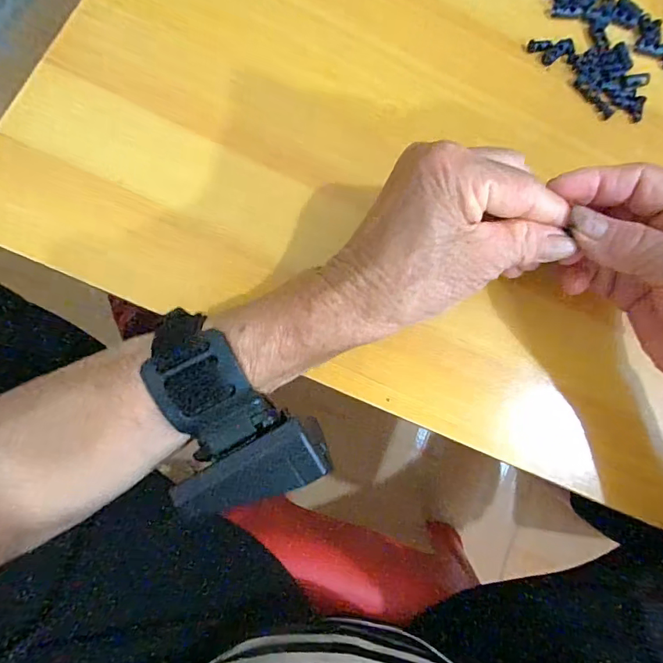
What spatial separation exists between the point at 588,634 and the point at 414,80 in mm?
450

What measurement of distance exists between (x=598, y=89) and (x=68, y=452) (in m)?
0.359

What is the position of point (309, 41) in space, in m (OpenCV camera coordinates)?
(-0.012, -0.182, 0.289)

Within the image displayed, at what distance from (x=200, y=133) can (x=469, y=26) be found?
190 millimetres

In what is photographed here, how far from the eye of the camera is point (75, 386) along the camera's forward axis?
19.1 cm

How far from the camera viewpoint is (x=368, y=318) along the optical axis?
0.647ft

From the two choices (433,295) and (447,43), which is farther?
(447,43)

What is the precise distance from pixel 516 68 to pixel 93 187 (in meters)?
0.267

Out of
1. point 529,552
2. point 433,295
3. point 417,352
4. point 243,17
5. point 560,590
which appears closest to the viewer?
point 433,295

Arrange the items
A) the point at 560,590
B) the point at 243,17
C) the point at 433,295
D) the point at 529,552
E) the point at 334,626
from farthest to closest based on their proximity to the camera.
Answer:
the point at 529,552, the point at 560,590, the point at 334,626, the point at 243,17, the point at 433,295

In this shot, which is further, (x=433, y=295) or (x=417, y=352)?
(x=417, y=352)

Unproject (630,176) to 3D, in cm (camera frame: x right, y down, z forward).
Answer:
(14.6, -7.5, 20.9)

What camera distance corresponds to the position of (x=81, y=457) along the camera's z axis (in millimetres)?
189

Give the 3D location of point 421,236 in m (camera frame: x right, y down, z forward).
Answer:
(0.039, -0.040, 0.189)

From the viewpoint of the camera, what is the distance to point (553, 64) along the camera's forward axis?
11.27 inches

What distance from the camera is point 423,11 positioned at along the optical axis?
0.298 metres

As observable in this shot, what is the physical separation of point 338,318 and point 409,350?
0.249 feet

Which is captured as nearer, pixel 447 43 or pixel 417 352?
pixel 417 352

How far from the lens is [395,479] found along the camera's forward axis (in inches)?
28.79

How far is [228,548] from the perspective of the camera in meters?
0.391

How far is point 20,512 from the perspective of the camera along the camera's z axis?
19.0 centimetres

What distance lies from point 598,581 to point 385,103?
0.415m

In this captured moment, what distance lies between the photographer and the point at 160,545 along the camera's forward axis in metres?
0.367
